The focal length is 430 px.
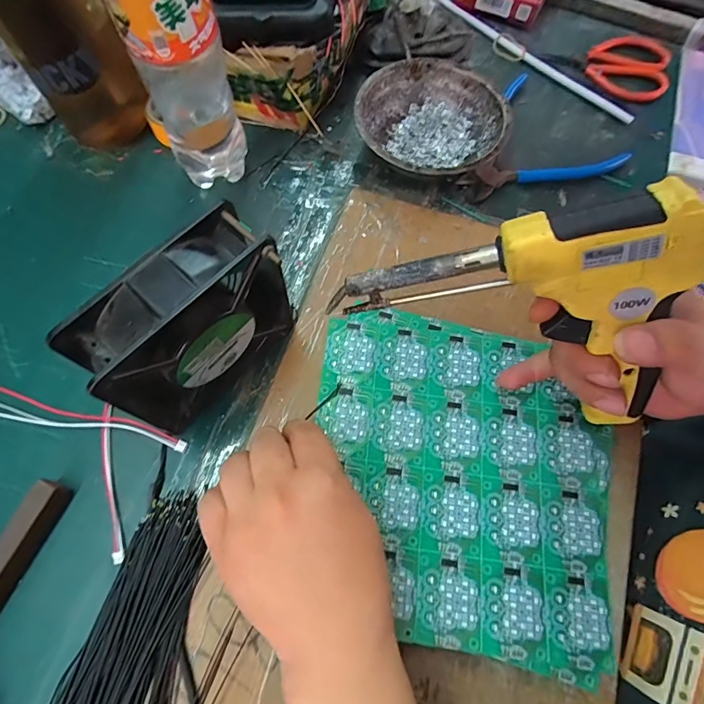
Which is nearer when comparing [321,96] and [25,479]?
[25,479]

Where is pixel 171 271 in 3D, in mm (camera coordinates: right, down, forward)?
(-93, -41, 216)

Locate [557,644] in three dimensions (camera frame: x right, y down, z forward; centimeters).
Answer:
(11.8, 16.9, 25.6)

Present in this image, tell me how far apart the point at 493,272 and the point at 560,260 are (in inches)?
1.29

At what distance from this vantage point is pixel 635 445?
0.31 metres

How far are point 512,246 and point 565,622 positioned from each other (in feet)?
0.72

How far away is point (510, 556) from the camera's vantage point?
10.73 inches

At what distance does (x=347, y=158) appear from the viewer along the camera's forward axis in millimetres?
398

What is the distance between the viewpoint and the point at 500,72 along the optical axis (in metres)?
0.45

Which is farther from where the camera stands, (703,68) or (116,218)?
(703,68)

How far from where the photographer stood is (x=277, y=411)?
310mm

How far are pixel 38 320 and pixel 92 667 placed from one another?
0.25 metres

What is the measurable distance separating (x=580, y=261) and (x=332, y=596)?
19.7 centimetres

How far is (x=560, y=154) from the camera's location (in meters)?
0.41

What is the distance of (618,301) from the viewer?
228 mm

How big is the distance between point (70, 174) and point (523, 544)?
47.1cm

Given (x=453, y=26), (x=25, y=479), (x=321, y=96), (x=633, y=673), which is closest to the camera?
(x=633, y=673)

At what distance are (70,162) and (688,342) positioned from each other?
1.590 feet

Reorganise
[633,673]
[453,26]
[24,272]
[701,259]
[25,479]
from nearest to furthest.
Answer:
[701,259]
[633,673]
[25,479]
[24,272]
[453,26]

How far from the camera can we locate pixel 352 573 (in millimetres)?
206

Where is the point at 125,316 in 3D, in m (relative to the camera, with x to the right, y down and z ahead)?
(-0.115, -0.018, 0.212)

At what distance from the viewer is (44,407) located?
305mm

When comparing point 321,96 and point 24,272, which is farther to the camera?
point 321,96
